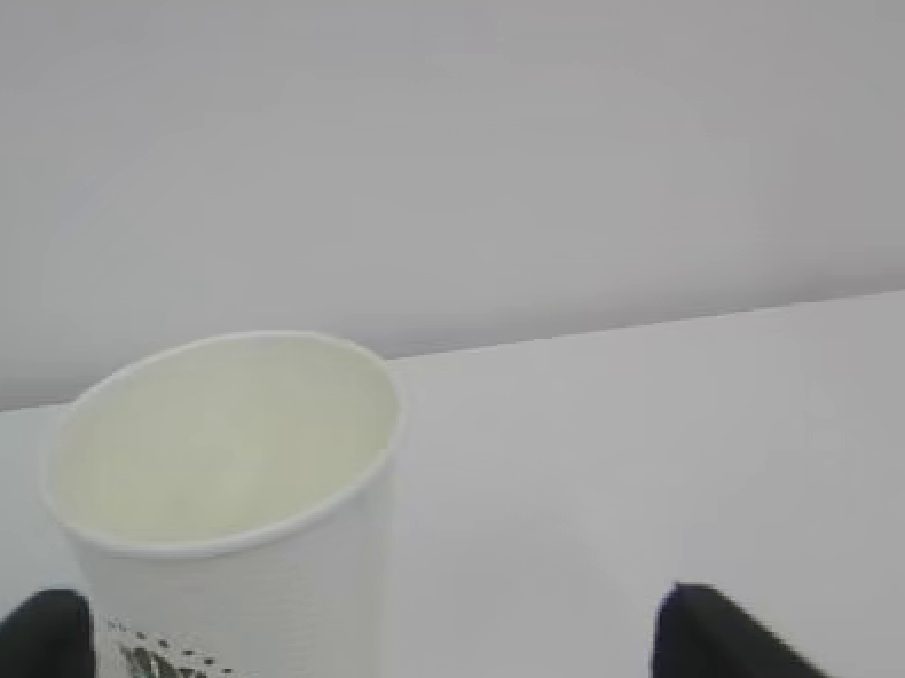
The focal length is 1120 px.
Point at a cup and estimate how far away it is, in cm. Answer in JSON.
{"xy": [232, 576], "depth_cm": 23.3}
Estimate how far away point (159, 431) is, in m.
0.296
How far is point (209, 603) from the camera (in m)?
0.237
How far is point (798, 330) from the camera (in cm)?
49.4
